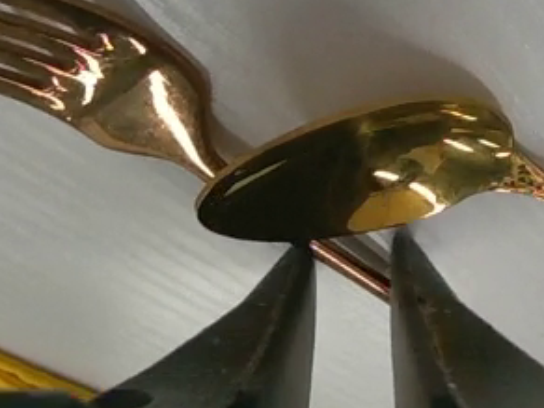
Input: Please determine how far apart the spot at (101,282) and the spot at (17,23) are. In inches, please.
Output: 2.7 inches
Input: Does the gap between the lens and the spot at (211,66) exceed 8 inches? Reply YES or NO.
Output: NO
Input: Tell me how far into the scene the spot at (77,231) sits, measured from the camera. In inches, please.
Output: 5.7 inches
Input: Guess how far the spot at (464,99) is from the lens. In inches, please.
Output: 4.3 inches
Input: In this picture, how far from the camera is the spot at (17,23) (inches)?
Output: 4.0 inches
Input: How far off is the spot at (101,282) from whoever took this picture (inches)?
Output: 6.2 inches
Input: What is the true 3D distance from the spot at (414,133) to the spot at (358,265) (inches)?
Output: 1.7 inches
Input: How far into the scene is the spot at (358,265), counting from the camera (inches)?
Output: 5.7 inches
